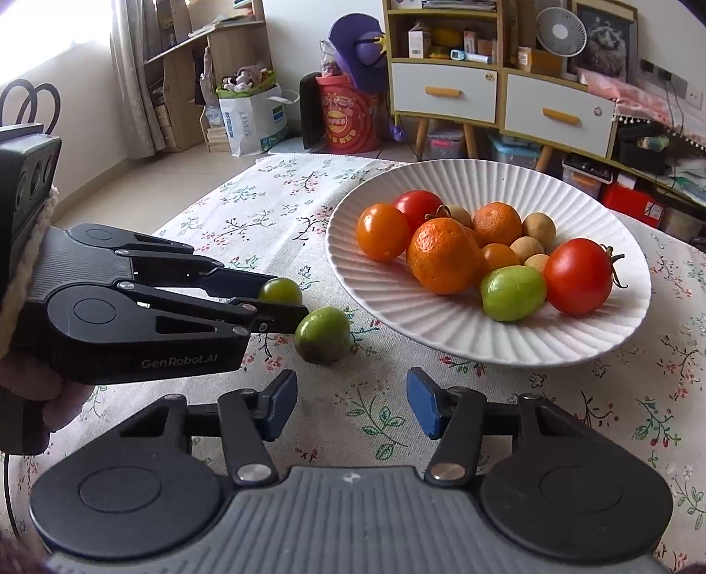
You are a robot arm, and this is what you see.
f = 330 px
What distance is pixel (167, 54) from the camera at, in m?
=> 1.317 metres
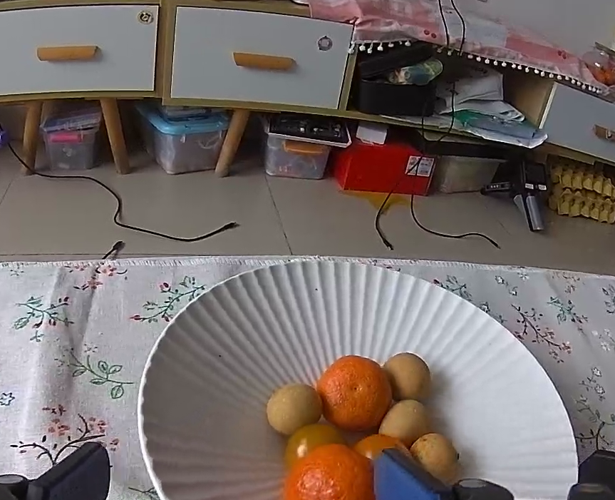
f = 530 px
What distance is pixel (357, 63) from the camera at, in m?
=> 1.097 metres
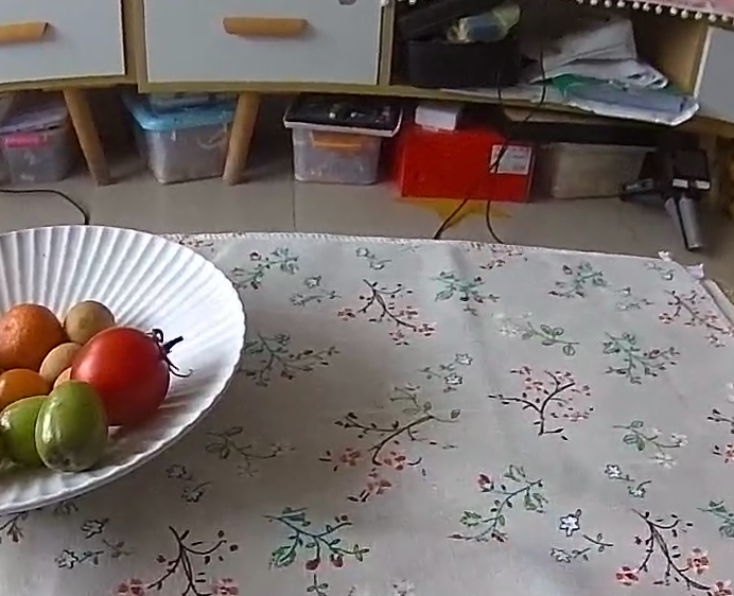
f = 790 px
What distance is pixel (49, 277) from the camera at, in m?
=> 0.398 metres
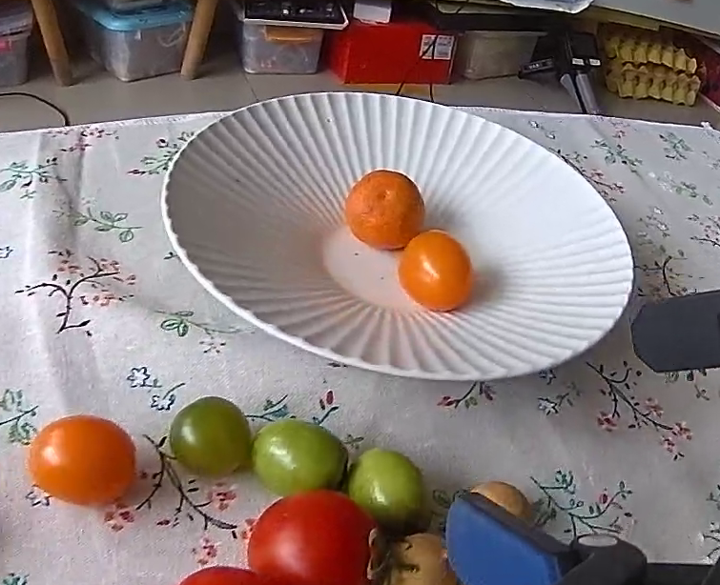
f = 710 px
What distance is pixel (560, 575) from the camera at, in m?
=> 0.096 metres
